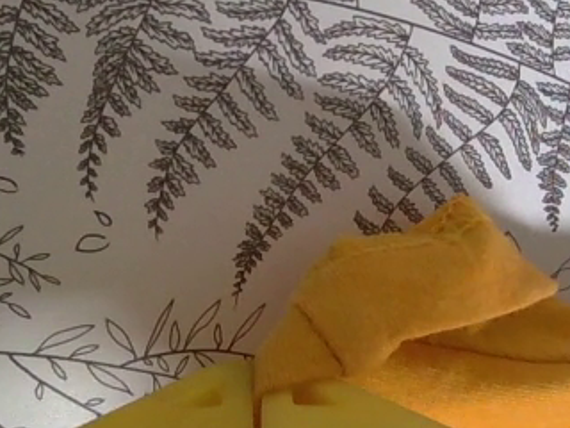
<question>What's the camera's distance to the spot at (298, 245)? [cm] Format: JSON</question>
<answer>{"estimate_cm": 12.4}</answer>
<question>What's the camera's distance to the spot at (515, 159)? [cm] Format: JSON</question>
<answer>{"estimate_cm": 13.8}</answer>
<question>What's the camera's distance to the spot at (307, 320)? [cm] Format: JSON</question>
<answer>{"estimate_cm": 10.7}</answer>
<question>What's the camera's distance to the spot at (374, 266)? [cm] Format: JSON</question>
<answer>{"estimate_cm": 11.7}</answer>
